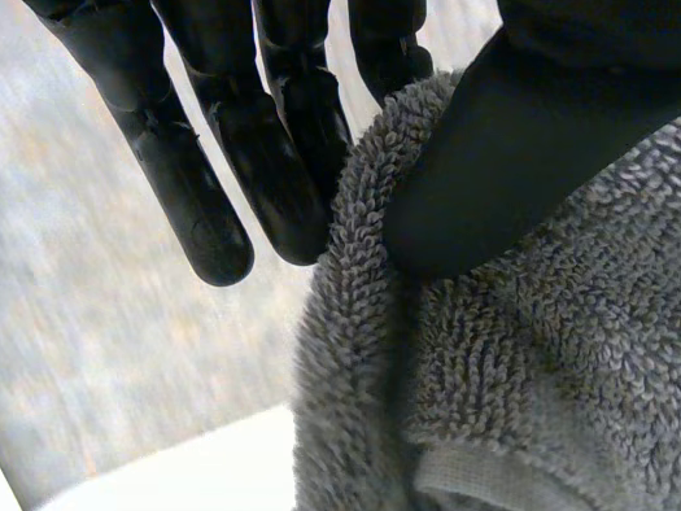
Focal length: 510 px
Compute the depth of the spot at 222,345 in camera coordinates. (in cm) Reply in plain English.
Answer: The depth is 67.5 centimetres.
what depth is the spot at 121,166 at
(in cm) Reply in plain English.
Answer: The spot at 121,166 sits about 62.9 centimetres away.
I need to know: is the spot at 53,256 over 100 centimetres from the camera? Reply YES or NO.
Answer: NO
